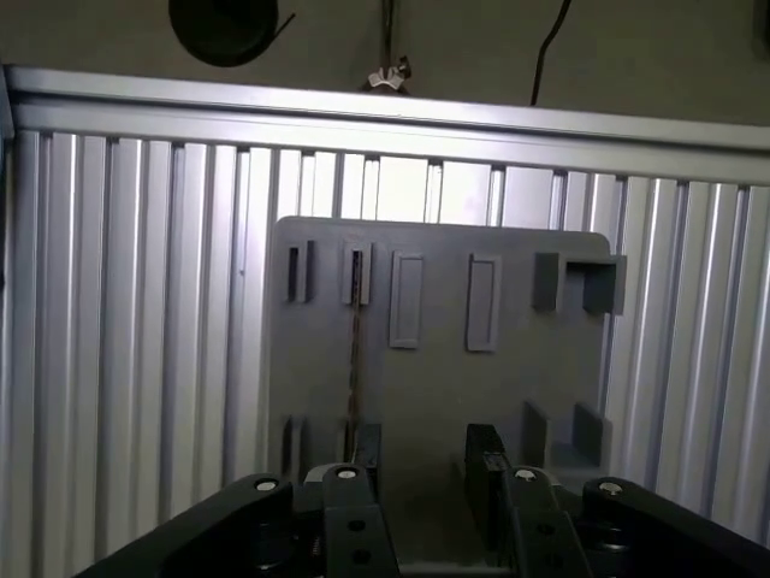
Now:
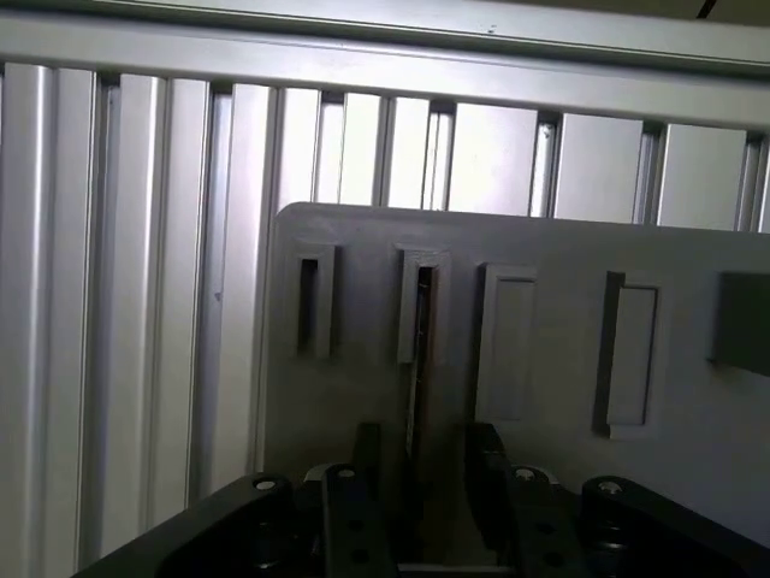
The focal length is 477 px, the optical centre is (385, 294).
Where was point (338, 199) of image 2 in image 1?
[312, 213]
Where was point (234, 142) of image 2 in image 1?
[250, 181]
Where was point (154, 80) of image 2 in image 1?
[204, 146]
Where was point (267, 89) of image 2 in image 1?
[269, 150]
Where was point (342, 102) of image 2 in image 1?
[313, 157]
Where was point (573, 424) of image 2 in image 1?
[450, 344]
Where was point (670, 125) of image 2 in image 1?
[508, 167]
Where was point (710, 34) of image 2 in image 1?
[529, 114]
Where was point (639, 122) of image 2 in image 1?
[488, 165]
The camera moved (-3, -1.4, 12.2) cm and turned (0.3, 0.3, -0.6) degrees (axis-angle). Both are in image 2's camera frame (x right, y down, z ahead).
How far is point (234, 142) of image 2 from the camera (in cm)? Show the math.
Same point in image 1: (250, 181)
Lens distortion: small
Corrected for the turn = (250, 181) rotated by (-0.3, -0.3, 0.6) degrees = (249, 182)
Parallax in y = 182 - 142 = 40 px
Pixels from centre = 182 - 294 = -112 px
Depth = (focal length · move down - pixels from centre · move ahead) / parallax = (477 · (-1.4) - (-112) · 12.2) / 40 = (-667.8 - (-1366.4)) / 40 = 698.6 / 40 = 17.5 cm
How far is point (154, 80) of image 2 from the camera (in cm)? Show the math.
Same point in image 1: (204, 146)
Lens distortion: small
Corrected for the turn = (204, 146) rotated by (-0.3, -0.3, 0.6) degrees = (203, 147)
Parallax in y = 147 - 80 = 67 px
Pixels from centre = 147 - 294 = -147 px
Depth = (focal length · move down - pixels from centre · move ahead) / parallax = (477 · (-1.4) - (-147) · 12.2) / 67 = (-667.8 - (-1793.4)) / 67 = 1125.6 / 67 = 16.8 cm
